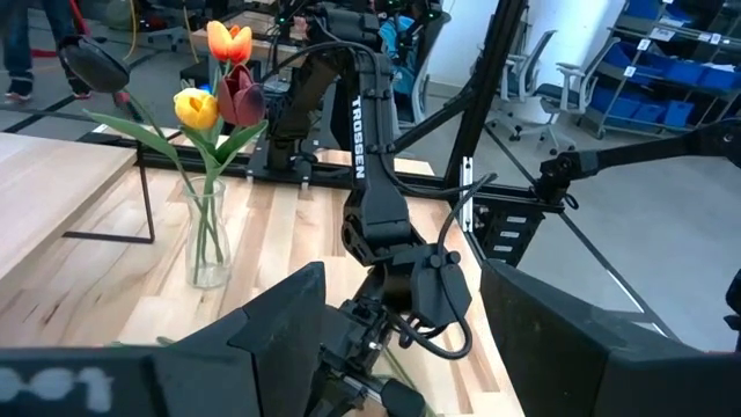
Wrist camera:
Prompt: To centre the dark tulip at x=98, y=68 in view, should the wrist camera pan left or right?
Response: Left

Prompt: Suppose the dark tulip at x=98, y=68 was accidentally set down in the orange tulip at x=229, y=42's spot. To return it, should it go right or left in this view?
Response: Left

Prompt: Does reaching the orange tulip at x=229, y=42 with the camera take a longer move than reaching the dark tulip at x=98, y=68?
Response: Yes

Prompt: Moving your eyes upward from the bottom of the picture, which do you hit first: the orange tulip at x=229, y=42 or the leaf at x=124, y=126?
Response: The leaf

